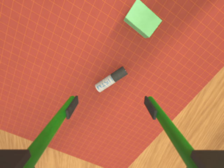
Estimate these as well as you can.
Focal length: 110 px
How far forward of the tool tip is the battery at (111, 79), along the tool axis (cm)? 8.6 cm
